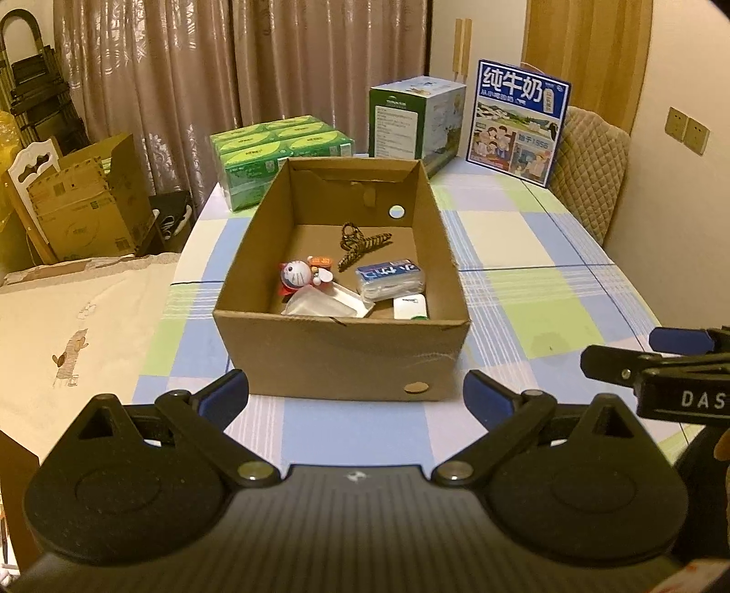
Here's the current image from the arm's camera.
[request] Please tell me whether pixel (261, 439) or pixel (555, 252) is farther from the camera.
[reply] pixel (555, 252)
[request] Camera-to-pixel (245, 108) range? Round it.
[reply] approximately 134 cm
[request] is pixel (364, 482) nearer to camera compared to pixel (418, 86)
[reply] yep
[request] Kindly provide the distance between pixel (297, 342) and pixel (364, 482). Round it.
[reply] approximately 23 cm
